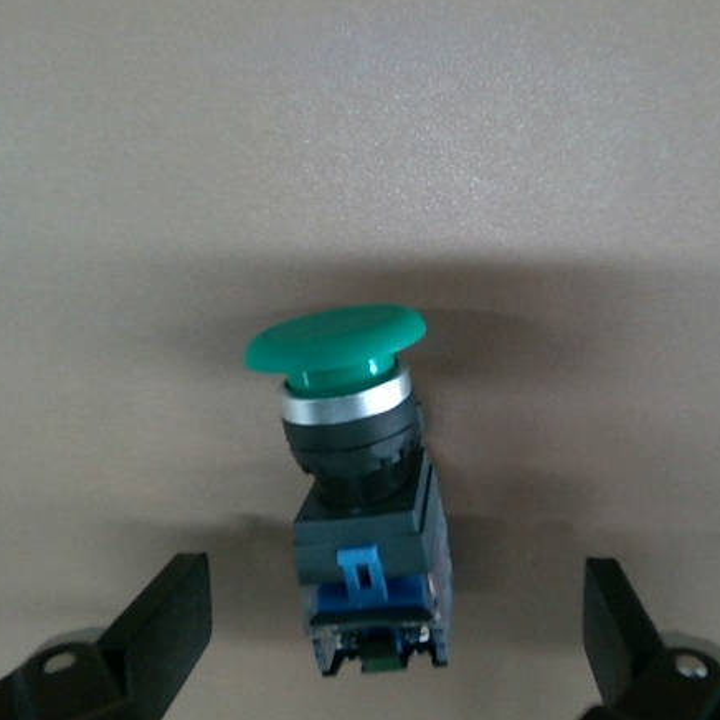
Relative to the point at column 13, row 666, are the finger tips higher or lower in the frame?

higher

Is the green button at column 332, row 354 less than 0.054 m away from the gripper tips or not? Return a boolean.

false

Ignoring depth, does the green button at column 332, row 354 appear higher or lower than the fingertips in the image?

higher

